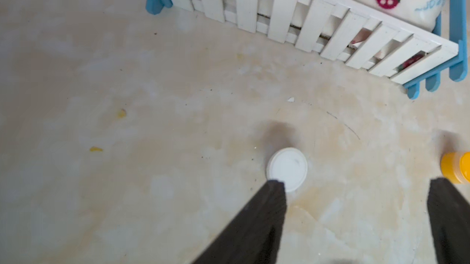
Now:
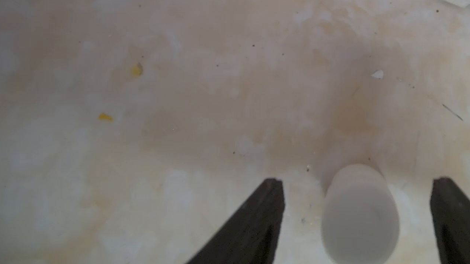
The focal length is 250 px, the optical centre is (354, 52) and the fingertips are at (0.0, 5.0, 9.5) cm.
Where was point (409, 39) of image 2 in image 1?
[307, 79]
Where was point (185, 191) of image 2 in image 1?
[167, 187]
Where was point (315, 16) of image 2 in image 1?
[251, 69]
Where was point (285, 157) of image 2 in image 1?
[237, 154]
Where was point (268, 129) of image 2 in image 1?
[225, 139]
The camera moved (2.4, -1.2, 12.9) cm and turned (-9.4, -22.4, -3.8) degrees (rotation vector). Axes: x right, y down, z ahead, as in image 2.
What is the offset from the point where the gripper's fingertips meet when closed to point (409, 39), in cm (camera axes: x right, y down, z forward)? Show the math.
Same point in image 1: (307, 79)
Lens distortion: small
Without the rotation = (307, 79) rotated by (9.4, 22.4, 3.8) degrees = (406, 38)
Disparity in x = 406 - 409 = -3 px, too small to triangulate
Depth by eye ≈ 15.4 cm
Right of the camera = (x - centre x) · depth / focal length = (409 - 354) · 15.4 / 250 = 3.4 cm
Down from the camera = (y - centre y) · depth / focal length = (39 - 52) · 15.4 / 250 = -0.8 cm
Offset = (right, down, depth) - fingertips = (3.4, -0.8, 15.4) - (0.0, 5.0, 9.5) = (3.4, -5.8, 5.9) cm
Between the fingers? no
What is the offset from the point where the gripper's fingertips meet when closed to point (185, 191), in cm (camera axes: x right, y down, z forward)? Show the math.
Same point in image 1: (167, 187)
Lens distortion: small
Without the rotation = (167, 187) rotated by (9.4, 22.4, 3.8) degrees = (291, 113)
Disparity in x = 291 - 185 = 106 px
Pixels from centre = 291 - 354 = -63 px
Depth = (focal length · move right - pixels from centre · move ahead) / disparity = (250 · 2.4 - (-63) · 12.9) / 106 = (600 - (-812.7)) / 106 = 1412.7 / 106 = 13.3 cm
Right of the camera ≈ -9.0 cm
Down from the camera ≈ 6.9 cm
Offset = (right, down, depth) - fingertips = (-9.0, 6.9, 13.3) - (0.0, 5.0, 9.5) = (-9.0, 1.9, 3.8) cm
Between the fingers? no
